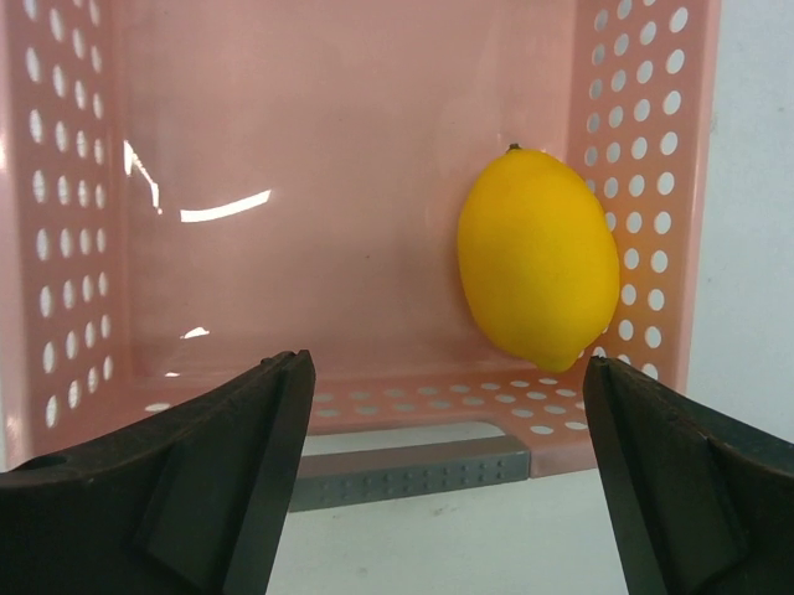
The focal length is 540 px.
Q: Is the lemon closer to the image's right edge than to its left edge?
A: yes
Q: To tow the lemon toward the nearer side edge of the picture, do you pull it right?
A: yes
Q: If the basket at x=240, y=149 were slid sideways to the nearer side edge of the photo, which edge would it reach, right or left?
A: left
